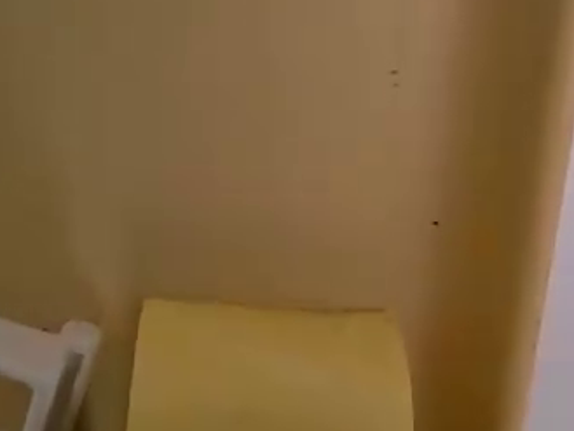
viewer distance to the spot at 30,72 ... 3.0 in
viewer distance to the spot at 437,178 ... 3.3 in
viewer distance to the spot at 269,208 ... 3.2 in
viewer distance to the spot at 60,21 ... 2.9 in
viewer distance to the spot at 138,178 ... 3.2 in
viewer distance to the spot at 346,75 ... 3.1 in
